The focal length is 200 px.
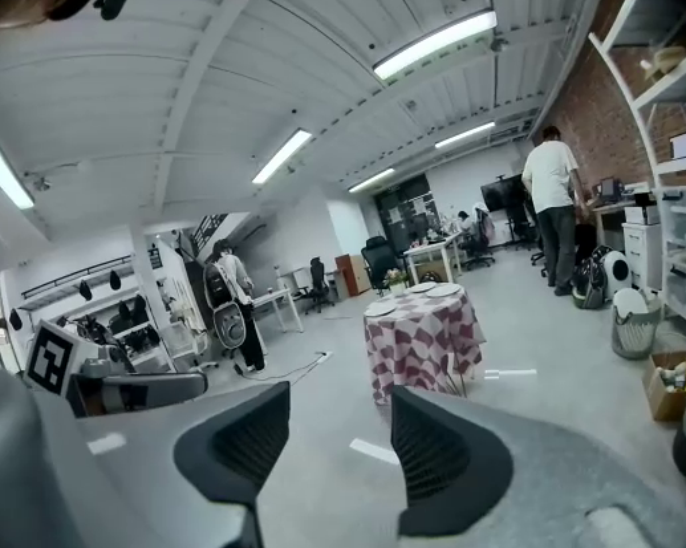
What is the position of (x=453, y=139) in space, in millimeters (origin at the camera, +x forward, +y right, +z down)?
(3239, 2100, -2602)

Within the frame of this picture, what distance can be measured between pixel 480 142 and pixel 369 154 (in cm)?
285.9

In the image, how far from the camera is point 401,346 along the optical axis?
773 mm

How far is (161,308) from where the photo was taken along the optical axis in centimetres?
247.4

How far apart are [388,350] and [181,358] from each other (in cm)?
334.6

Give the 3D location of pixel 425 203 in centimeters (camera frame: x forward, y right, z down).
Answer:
(525.1, 226.8, -196.8)

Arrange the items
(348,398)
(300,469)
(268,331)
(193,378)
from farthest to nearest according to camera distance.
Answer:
(268,331)
(348,398)
(300,469)
(193,378)

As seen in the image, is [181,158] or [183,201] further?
[183,201]

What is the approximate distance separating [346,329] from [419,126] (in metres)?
3.916

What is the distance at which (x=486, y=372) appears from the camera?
1.064 meters

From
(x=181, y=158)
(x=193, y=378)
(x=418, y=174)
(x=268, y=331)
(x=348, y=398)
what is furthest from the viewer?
(x=418, y=174)

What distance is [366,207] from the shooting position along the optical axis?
5.921 metres

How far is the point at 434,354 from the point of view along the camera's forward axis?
26.59 inches

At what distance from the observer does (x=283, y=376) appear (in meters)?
1.877

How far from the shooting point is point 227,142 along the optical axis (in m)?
2.227

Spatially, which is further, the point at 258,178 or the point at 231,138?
the point at 258,178

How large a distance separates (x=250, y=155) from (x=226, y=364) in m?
3.233

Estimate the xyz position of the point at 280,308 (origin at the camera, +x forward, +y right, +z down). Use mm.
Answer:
(5172, -1668, 911)

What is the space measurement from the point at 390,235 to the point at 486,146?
3517mm

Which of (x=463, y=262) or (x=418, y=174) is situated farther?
(x=418, y=174)

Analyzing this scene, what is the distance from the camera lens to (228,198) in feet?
12.284

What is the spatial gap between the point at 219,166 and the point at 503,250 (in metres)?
6.181

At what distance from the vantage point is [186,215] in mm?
3061
